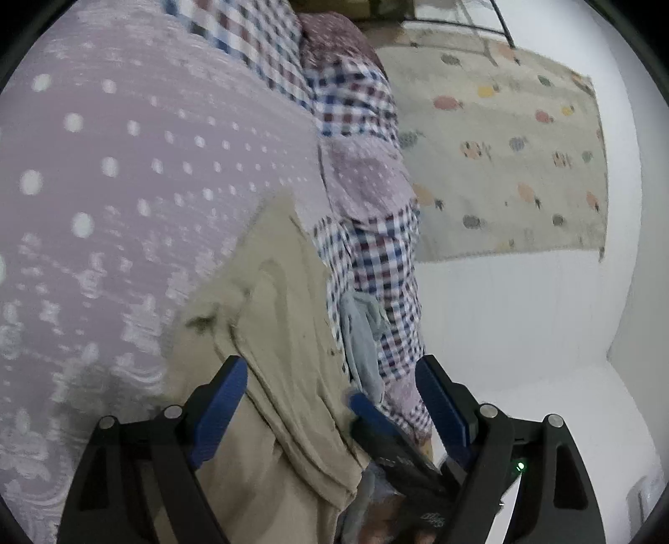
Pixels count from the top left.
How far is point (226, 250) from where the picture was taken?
195 mm
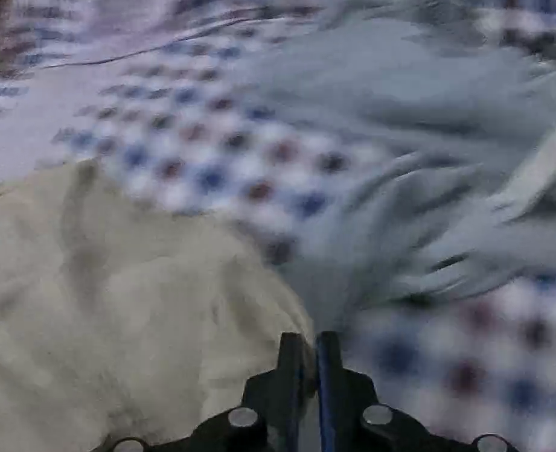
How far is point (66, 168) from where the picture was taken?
357 mm
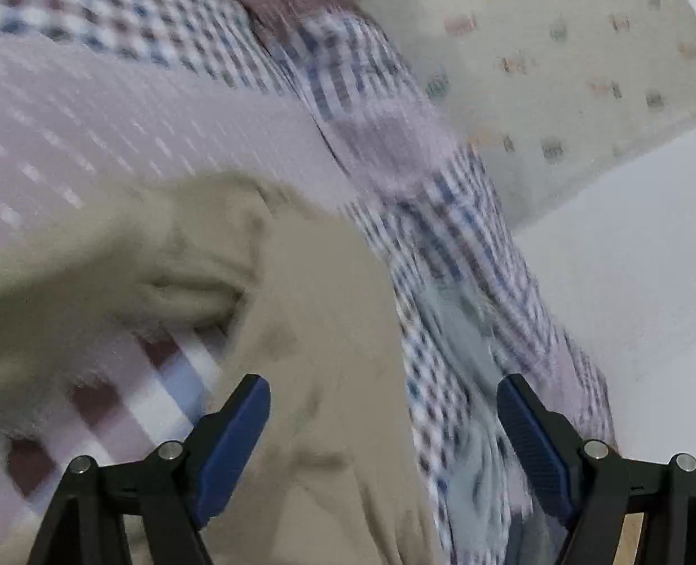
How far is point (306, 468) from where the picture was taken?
201 mm
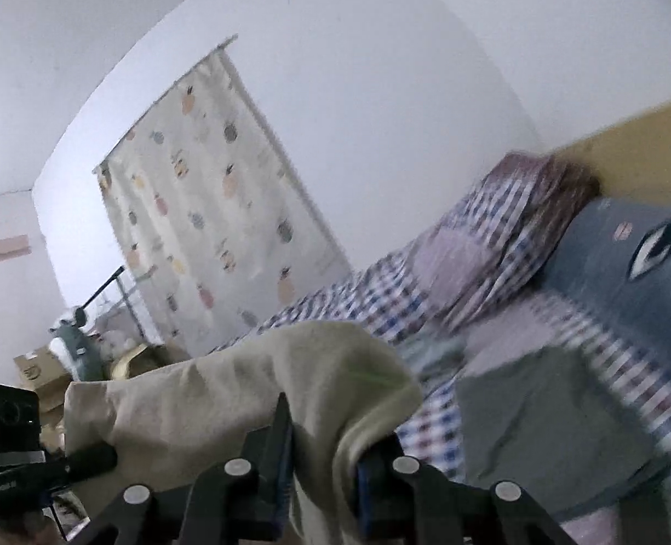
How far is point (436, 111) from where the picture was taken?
1330 mm
